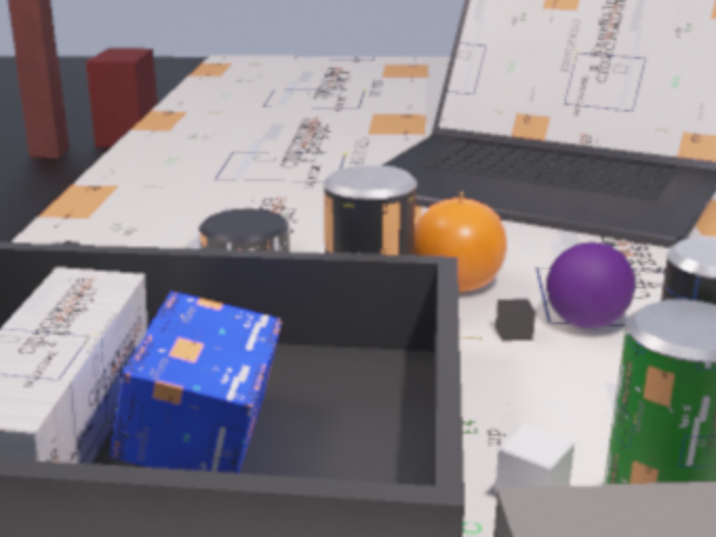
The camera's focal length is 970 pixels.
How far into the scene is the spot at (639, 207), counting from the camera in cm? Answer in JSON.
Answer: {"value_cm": 101}
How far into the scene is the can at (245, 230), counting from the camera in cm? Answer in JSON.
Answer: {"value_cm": 88}
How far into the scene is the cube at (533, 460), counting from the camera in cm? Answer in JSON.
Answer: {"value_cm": 55}
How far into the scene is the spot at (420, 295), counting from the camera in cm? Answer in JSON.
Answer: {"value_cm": 72}
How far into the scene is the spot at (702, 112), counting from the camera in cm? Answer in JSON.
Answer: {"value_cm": 114}
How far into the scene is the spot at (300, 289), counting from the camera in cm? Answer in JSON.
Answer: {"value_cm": 73}
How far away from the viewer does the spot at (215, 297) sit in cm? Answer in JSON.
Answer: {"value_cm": 73}
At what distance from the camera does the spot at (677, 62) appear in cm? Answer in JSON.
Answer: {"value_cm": 116}
